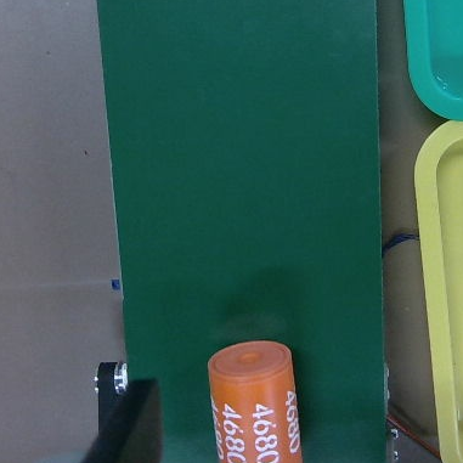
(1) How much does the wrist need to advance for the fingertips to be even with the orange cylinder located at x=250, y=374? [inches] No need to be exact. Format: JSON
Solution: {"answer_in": 4}
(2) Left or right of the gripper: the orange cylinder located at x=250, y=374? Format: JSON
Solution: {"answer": "left"}
